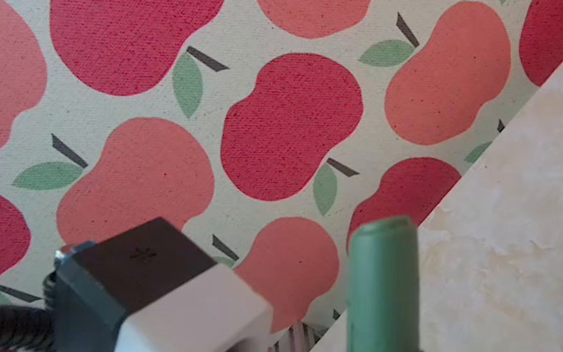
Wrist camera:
1. how far between the dark green pen cap near <379, 291> and point <97, 246>
About 0.078m.
2. Estimate the real-world distance between point <379, 317> and point <37, 53>.
About 0.526m.
3. Relative to the camera, is point <97, 246> farther off than the dark green pen cap near <379, 291>?
Yep.
